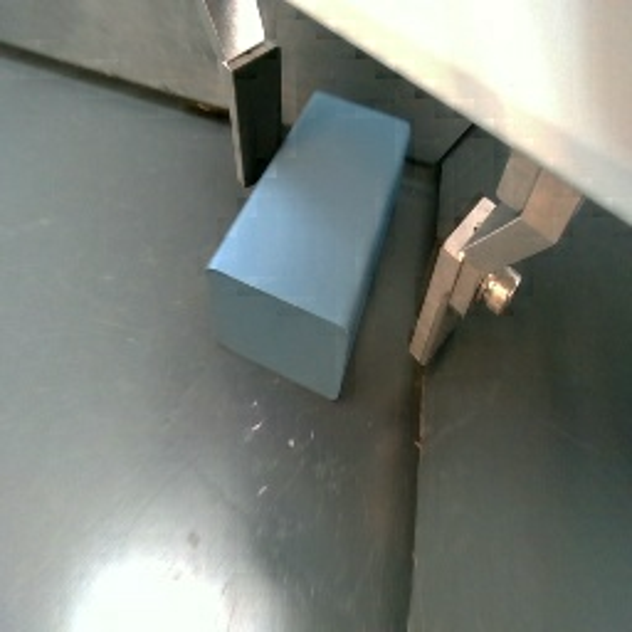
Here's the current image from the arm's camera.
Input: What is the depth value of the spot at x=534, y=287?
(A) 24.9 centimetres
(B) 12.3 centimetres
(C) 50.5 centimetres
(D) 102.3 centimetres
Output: (B) 12.3 centimetres
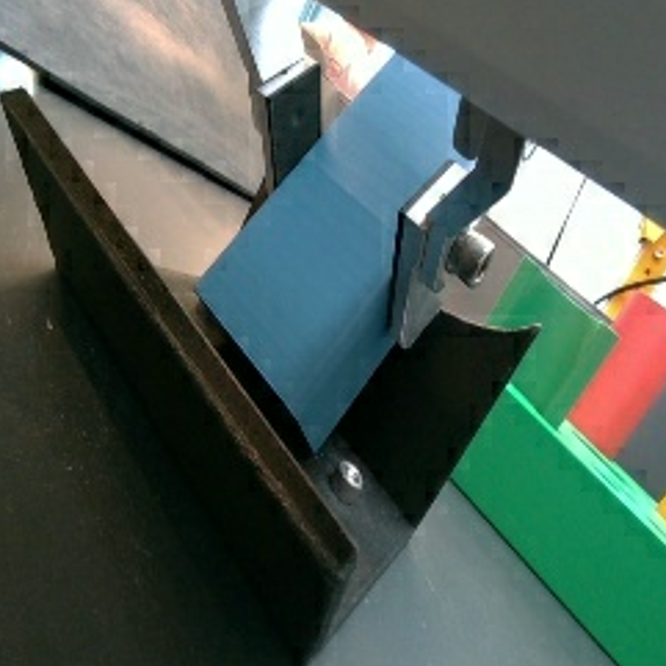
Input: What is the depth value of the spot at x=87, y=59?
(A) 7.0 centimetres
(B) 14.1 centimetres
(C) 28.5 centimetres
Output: (C) 28.5 centimetres
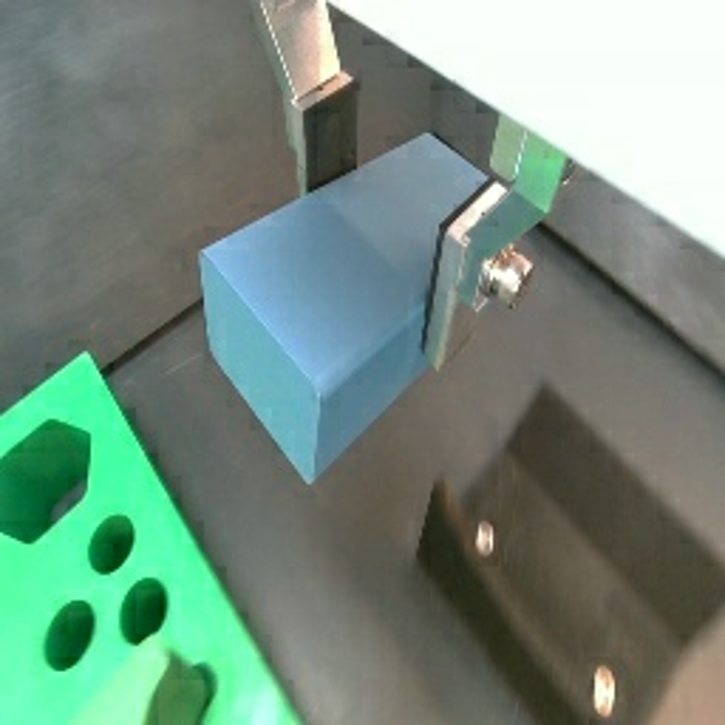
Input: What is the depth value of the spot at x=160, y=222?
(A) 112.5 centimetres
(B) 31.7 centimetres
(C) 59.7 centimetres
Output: (B) 31.7 centimetres
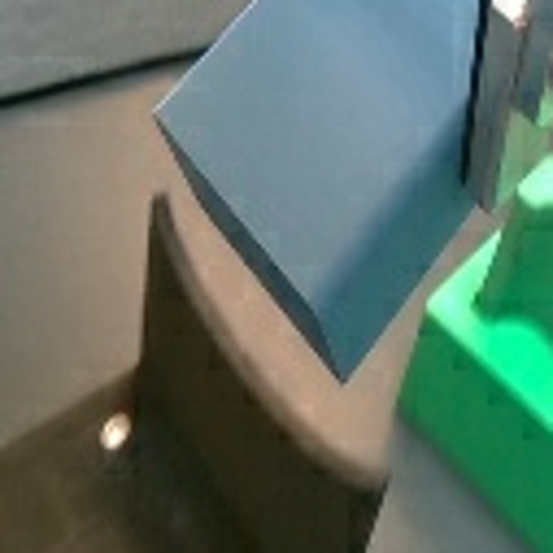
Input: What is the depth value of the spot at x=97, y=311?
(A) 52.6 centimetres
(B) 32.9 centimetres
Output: (B) 32.9 centimetres
